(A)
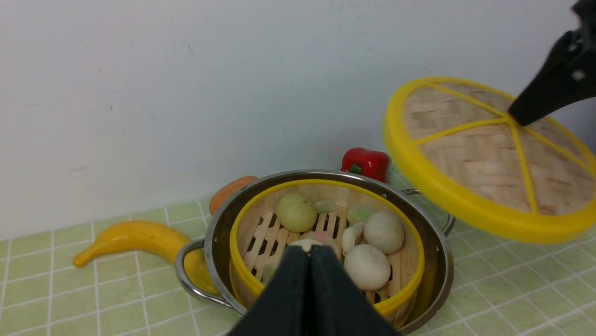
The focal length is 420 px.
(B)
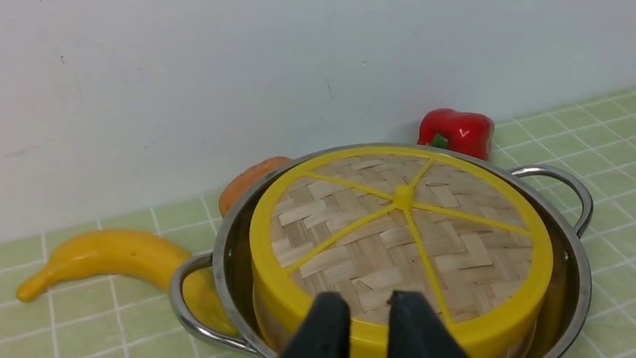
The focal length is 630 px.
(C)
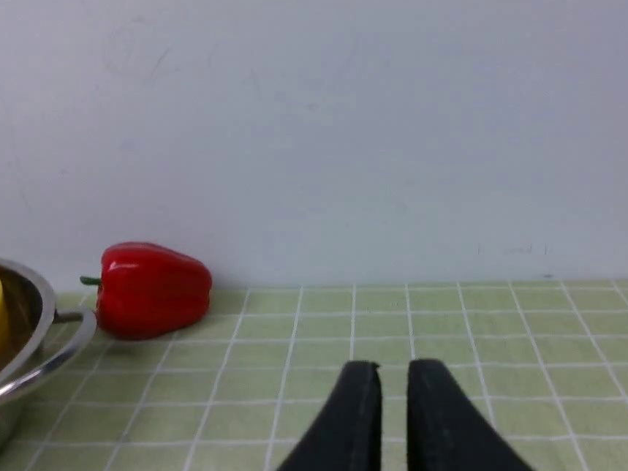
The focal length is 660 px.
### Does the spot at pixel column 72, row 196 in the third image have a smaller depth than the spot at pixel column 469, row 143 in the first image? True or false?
False

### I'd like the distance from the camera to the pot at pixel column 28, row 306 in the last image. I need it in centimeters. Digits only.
47.0

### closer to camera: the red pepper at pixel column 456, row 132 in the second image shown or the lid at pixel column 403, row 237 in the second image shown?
lid

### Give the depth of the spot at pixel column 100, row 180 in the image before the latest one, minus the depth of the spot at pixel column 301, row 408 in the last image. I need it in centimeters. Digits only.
13.2

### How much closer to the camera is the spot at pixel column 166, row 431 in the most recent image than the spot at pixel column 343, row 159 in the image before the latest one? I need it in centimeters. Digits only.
7.0

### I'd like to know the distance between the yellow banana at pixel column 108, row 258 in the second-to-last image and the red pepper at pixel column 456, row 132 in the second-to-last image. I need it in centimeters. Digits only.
33.3

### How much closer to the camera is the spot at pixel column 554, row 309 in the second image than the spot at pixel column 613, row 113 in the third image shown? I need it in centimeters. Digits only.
9.4

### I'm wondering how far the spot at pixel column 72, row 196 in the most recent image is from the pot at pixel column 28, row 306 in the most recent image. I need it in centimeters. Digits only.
13.8

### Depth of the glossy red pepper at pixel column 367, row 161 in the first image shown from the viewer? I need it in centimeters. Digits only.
62.5

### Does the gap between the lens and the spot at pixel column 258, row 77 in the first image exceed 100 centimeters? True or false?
False

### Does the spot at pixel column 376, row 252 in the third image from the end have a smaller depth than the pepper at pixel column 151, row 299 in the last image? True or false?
True

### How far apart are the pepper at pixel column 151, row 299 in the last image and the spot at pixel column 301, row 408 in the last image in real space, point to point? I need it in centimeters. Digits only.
16.1

